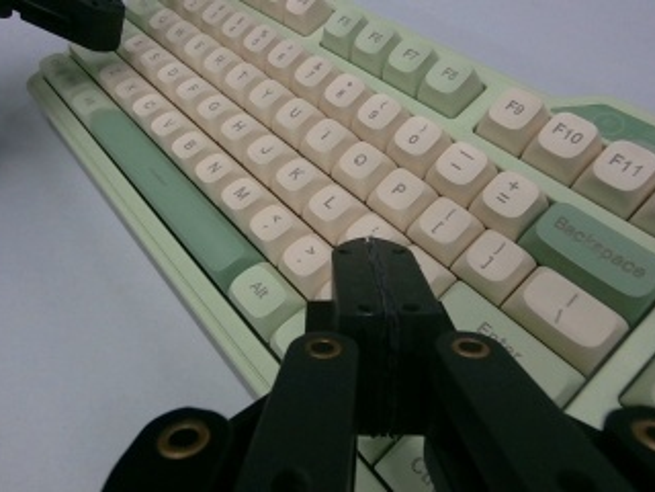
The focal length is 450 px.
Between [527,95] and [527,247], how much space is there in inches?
2.10

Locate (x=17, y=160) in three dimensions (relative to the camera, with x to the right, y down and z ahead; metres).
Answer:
(-0.172, -0.047, 0.245)

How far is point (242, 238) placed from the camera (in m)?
0.16

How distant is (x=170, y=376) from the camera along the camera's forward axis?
0.16m

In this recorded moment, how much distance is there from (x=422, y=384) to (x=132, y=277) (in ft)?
0.50

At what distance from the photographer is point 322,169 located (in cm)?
16.7

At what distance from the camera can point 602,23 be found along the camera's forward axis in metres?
0.21

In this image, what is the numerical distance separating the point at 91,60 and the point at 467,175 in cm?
20.2

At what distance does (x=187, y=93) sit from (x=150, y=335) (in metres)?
0.10

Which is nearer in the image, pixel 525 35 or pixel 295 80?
pixel 295 80

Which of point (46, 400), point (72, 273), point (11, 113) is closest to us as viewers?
point (46, 400)

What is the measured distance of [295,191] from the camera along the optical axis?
15.7 centimetres

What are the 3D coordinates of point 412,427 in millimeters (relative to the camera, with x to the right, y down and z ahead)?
(14, 30, 74)

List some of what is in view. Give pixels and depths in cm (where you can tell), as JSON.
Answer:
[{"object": "keyboard", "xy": [387, 175], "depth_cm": 15.4}, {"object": "Enter key", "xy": [510, 343]}]

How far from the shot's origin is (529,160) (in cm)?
14.5

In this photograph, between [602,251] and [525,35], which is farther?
[525,35]

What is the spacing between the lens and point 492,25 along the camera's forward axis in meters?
0.23

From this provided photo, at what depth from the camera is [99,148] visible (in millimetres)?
200
